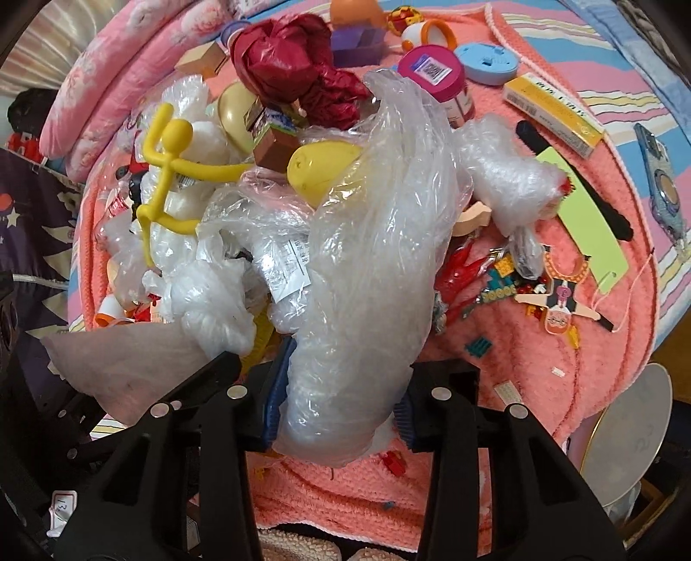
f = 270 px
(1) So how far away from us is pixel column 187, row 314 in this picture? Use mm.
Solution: 118mm
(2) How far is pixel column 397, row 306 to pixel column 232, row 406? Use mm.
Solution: 58mm
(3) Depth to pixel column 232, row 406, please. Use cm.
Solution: 6.6cm
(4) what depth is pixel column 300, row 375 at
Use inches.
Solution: 3.2in
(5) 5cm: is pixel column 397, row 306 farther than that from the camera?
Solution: yep
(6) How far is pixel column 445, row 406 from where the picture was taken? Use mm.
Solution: 67mm
